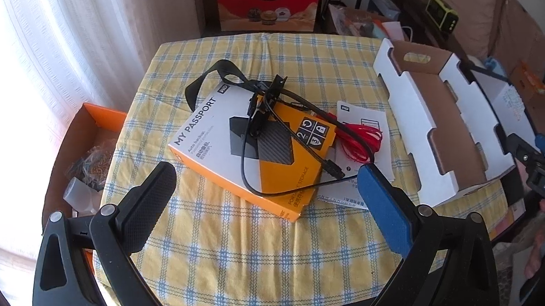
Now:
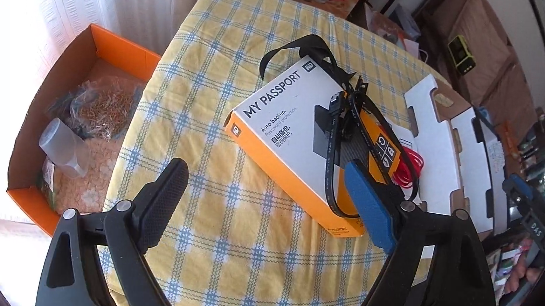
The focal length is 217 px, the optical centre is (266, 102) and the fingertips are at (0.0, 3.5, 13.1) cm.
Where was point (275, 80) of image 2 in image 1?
[196, 111]
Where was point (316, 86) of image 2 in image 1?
[232, 103]
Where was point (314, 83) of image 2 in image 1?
[230, 101]
